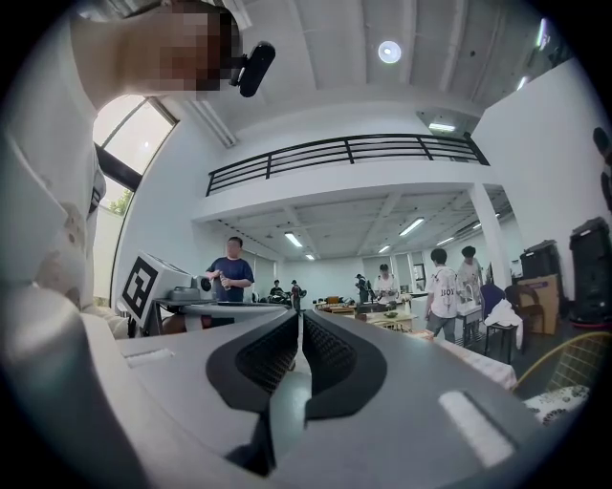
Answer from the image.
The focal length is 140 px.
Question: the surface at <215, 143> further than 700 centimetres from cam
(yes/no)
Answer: No.

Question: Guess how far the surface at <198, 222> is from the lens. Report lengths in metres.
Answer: Around 2.655 metres.

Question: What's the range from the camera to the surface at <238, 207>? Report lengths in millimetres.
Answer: Around 2300 millimetres.

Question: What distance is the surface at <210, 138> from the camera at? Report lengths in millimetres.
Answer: Around 2881 millimetres.

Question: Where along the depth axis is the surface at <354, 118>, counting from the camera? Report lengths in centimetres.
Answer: Around 264.9 centimetres.

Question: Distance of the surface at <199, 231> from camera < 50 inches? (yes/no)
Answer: No.

